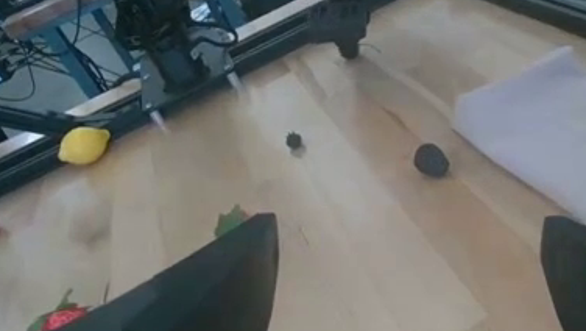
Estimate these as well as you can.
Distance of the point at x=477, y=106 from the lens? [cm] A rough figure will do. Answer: 39
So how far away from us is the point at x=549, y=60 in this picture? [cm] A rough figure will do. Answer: 40
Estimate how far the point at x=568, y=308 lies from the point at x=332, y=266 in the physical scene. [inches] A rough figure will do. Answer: 11
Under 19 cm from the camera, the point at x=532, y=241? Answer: no
